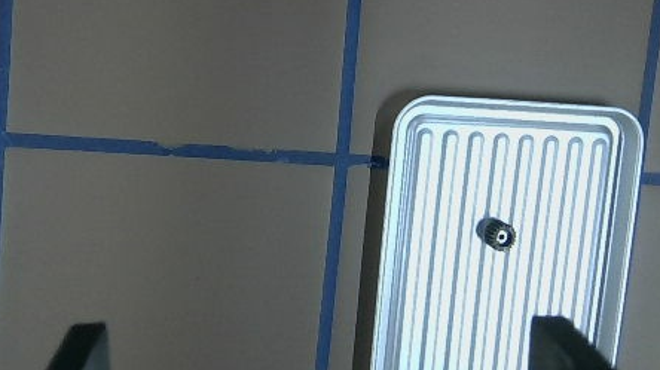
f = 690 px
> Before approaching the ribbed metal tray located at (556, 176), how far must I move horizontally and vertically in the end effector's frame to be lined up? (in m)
0.211 m to the right, 0.052 m down
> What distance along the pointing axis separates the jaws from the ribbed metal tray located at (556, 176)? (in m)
0.365 m
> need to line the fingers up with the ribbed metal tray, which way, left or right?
right
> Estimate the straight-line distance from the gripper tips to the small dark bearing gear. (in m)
0.401 m
